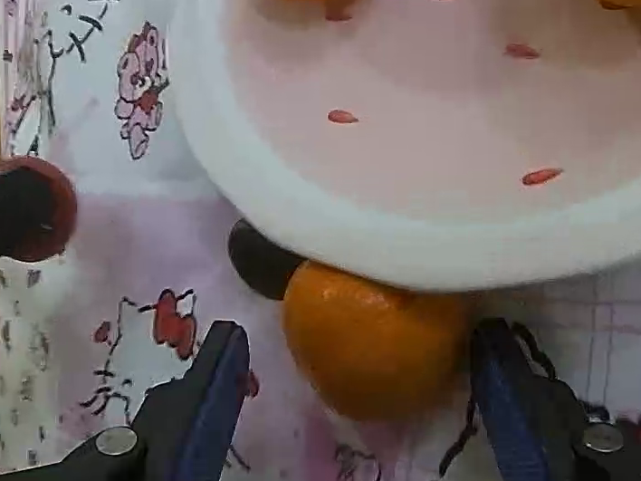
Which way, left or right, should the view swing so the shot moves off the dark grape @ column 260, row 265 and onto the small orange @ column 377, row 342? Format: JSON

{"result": "right"}

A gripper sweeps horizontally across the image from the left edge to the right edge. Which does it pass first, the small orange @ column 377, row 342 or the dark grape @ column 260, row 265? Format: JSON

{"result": "the dark grape"}

